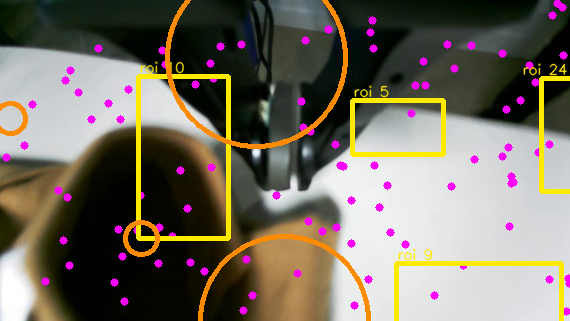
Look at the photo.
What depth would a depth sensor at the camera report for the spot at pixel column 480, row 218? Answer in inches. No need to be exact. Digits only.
5
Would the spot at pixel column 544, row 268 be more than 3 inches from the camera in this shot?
Yes.
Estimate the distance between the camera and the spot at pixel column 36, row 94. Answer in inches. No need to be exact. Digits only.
7
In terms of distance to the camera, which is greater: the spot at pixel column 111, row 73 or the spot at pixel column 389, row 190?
spot at pixel column 111, row 73
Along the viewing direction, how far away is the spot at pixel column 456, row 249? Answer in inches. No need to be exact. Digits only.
5
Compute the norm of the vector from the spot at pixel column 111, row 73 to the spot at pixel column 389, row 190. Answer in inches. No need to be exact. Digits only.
8
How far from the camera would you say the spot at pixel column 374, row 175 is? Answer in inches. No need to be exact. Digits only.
5
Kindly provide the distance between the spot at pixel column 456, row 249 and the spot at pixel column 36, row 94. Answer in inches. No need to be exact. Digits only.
11
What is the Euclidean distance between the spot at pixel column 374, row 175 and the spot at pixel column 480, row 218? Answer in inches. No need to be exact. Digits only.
2
